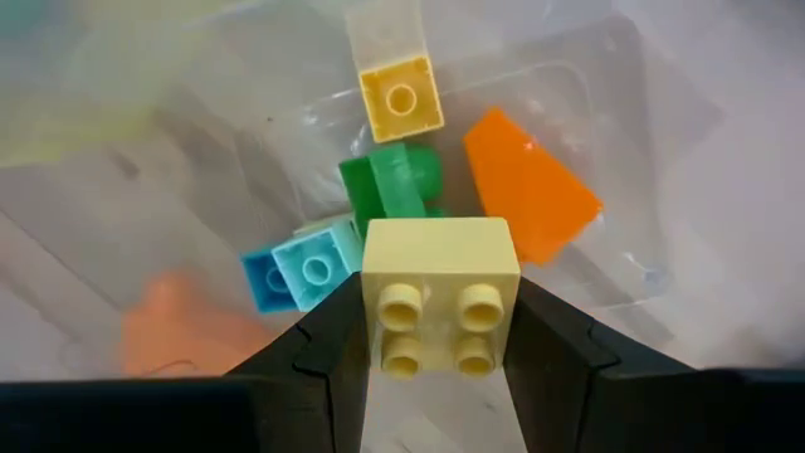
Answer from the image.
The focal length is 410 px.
Operator: The smaller blue block at pixel (267, 282) is how far from the camera?
1. 9.5 centimetres
2. 20.8 centimetres
Robot: 2. 20.8 centimetres
Operator: So which is further, the pale yellow block at pixel (440, 276) or the light blue block at pixel (320, 257)?
1. the light blue block
2. the pale yellow block
Robot: 1. the light blue block
Operator: To pick up the pale yellow block at pixel (440, 276), how wide is it across?
1. 3.2 centimetres
2. 5.4 centimetres
Robot: 1. 3.2 centimetres
